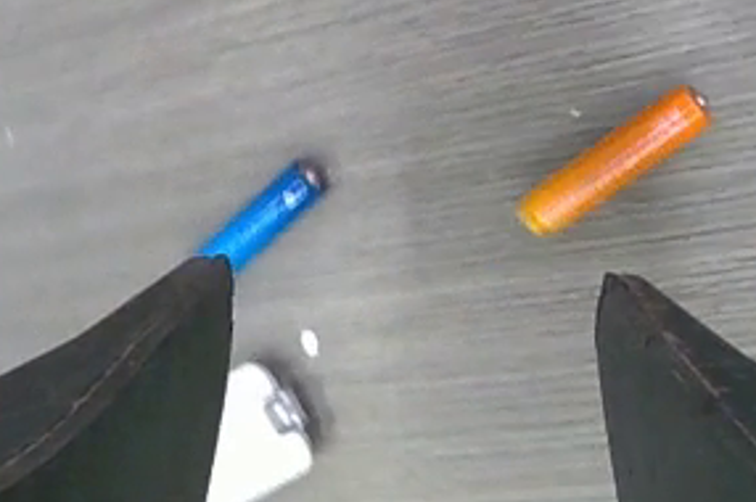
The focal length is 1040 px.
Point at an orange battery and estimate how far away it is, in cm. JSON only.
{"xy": [664, 128], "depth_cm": 20.2}
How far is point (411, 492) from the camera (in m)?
0.23
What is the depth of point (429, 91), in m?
0.23
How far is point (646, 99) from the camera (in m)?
0.21
